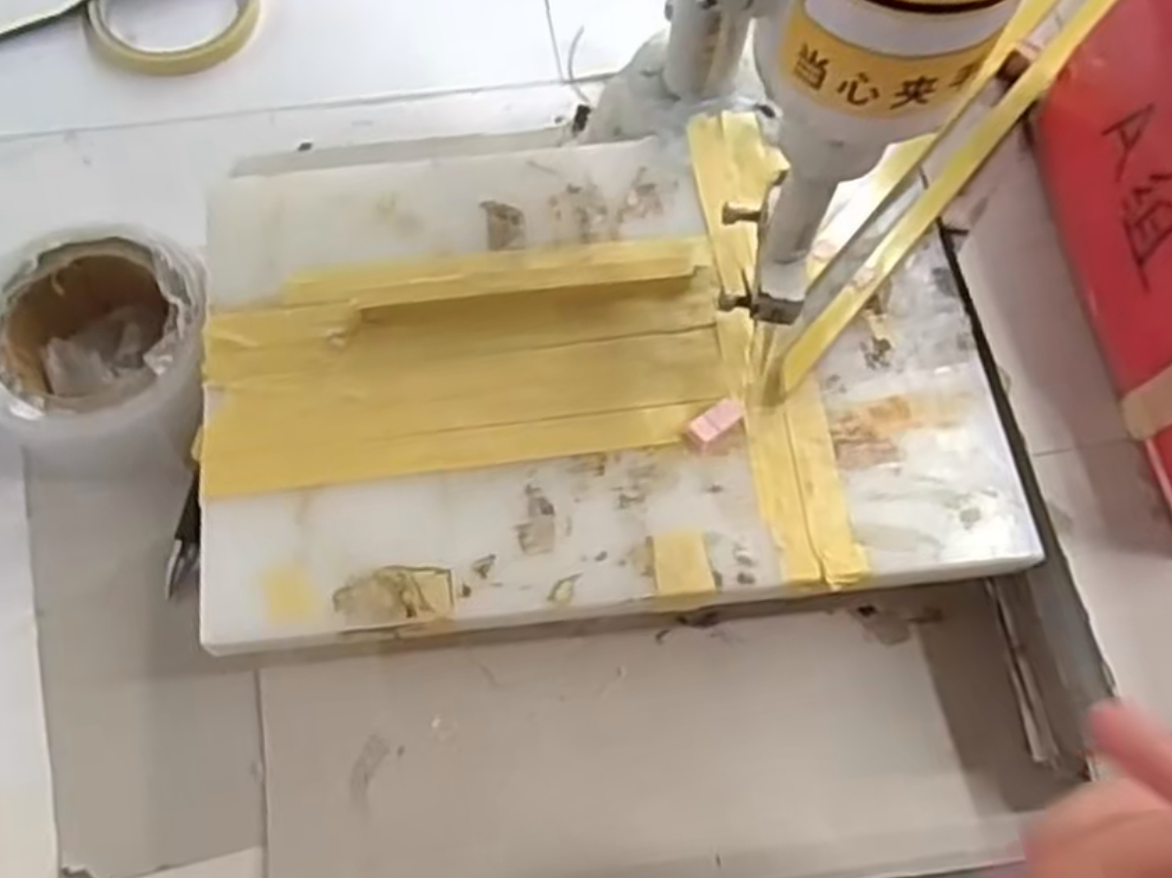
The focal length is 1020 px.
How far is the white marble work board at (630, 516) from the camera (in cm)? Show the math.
Edge pixels: (204, 416), (976, 336)
Real size ≈ 29.9 cm
Size in pixels = sqrt((976 - 204)^2 + (416 - 336)^2) = 776 px
Depth = focal length * real size / size in pixels = 1020 * 29.9 / 776 = 39.3 cm
